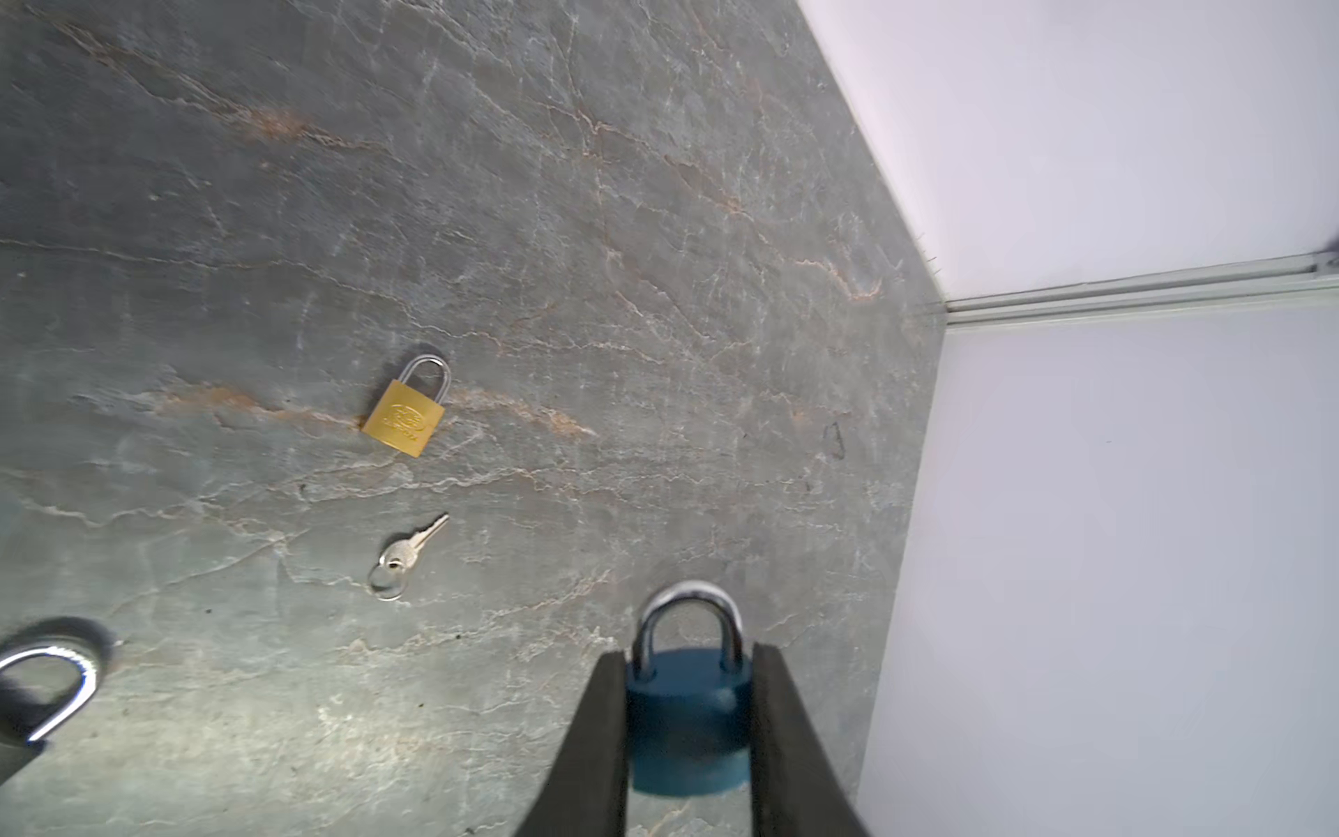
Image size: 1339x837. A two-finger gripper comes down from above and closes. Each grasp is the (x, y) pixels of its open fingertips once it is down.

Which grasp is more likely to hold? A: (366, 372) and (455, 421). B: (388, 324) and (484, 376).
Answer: A

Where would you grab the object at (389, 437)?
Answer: [[358, 372], [459, 425]]

